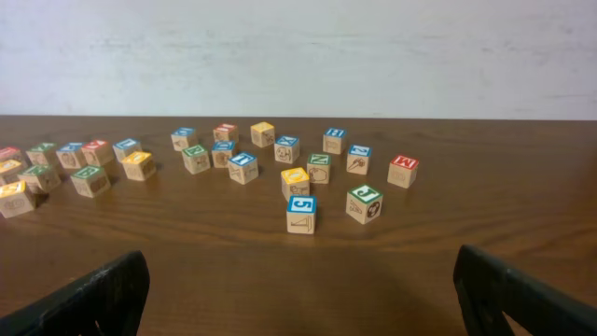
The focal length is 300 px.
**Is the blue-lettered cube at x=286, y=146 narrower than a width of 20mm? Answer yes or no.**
No.

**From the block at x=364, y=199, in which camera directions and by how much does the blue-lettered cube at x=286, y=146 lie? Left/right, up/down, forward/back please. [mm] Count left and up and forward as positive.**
(+90, +67, +113)

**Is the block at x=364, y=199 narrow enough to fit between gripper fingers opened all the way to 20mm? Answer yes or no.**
No.

